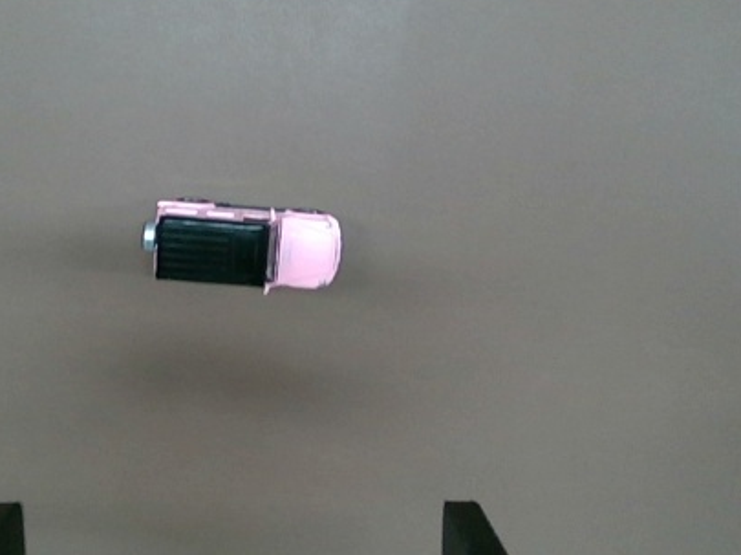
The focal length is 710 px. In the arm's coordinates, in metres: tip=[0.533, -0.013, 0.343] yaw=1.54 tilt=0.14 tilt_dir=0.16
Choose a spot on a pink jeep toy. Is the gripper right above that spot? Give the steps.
Pink jeep toy: pixel (204, 240)
Spot straight below the gripper: (251, 236)
Error right in the picture ≈ -0.031 m
Error up in the picture ≈ -0.002 m
Picture right, in the arm's axes = (cos(yaw), sin(yaw)) = (cos(1.54), sin(1.54)) = (0.031, 1.000)
Picture up, in the arm's axes = (-sin(yaw), cos(yaw)) = (-1.000, 0.031)
Move = error right × picture right + error up × picture up = -0.031 × (0.031, 1.000) + (-0.002) × (-1.000, 0.031) = (0.001, -0.031) m
Goal = tip + move = (0.533, -0.013) + (0.001, -0.031) = (0.534, -0.044) m
Length of the move = √(0.001² + (-0.031)²) = 0.031 m
Lined up (within 0.02 m)? 0.031 ≥ 0.02, so no
